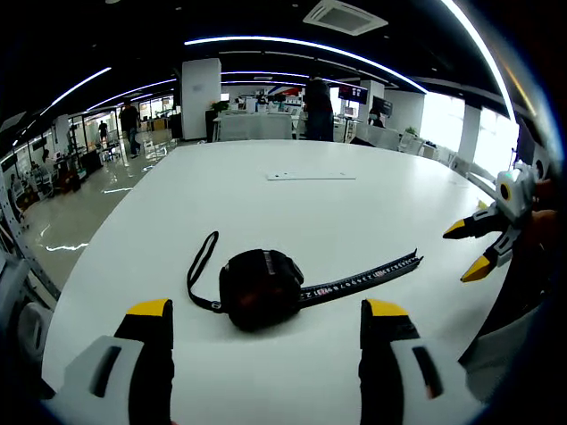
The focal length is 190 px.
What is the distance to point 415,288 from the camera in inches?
9.02

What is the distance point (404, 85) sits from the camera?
157.69 inches

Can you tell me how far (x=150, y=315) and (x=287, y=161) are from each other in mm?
680

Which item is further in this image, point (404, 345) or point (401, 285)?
point (401, 285)

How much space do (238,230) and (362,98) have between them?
3.688 m

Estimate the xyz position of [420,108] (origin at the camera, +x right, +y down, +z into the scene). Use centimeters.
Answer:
(408.9, -309.1, 381.7)

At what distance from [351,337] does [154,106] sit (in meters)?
7.079

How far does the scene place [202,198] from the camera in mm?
422

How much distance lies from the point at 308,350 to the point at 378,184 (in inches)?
22.36

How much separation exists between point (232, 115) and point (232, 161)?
560mm

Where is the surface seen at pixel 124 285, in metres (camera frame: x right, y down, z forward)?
(-0.242, 0.111, 0.193)

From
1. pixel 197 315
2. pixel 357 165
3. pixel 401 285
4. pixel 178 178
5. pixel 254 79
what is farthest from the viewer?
pixel 254 79

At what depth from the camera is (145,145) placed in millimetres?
3787

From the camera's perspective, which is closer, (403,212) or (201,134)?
(403,212)

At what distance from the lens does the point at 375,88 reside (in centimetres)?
447.8

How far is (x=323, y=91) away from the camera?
7.605 feet

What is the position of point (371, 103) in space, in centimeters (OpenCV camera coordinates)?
(181.6, -222.2, 304.1)

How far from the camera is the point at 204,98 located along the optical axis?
407.8 centimetres

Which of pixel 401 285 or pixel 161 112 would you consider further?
pixel 161 112

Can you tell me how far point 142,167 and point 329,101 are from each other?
3.543m

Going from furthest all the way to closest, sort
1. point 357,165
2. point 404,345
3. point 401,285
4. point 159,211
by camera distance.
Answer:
point 357,165 > point 159,211 > point 401,285 > point 404,345

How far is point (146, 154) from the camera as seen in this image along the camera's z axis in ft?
11.517

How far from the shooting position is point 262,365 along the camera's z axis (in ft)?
0.477
